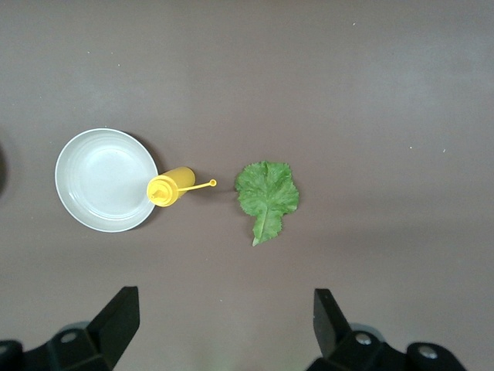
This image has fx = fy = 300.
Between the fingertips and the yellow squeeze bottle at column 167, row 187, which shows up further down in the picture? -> In the picture, the fingertips appear further down.
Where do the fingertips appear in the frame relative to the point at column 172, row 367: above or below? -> In the frame, the fingertips are above the point at column 172, row 367.
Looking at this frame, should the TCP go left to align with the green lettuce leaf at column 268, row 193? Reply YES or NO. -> NO
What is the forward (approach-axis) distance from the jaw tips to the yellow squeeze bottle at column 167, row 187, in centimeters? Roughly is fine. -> Roughly 27 cm.
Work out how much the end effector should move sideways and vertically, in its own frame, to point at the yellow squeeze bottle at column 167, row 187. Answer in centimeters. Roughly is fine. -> The gripper should go 10 cm left and 3 cm up.
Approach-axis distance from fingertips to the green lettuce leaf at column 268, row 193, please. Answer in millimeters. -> 410 mm or so.
